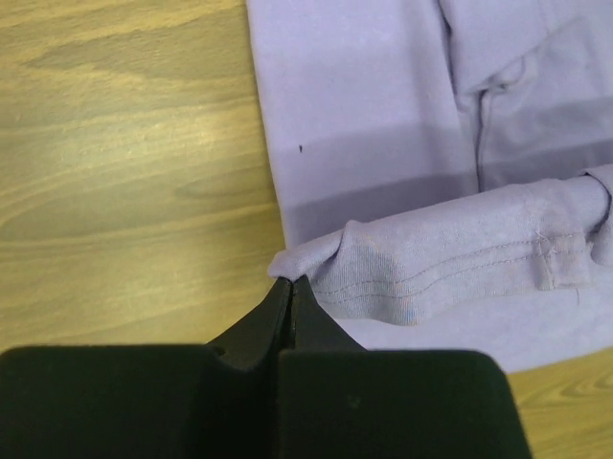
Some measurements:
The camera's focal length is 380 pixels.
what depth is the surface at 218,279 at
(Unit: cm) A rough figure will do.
The depth is 22 cm.
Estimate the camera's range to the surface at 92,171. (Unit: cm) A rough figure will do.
The depth is 19 cm.
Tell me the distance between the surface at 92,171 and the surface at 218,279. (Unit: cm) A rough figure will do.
9 cm or so.
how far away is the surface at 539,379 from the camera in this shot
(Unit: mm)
About 280 mm from the camera.
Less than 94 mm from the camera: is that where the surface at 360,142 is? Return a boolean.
false
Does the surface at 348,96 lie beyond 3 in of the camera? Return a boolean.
true
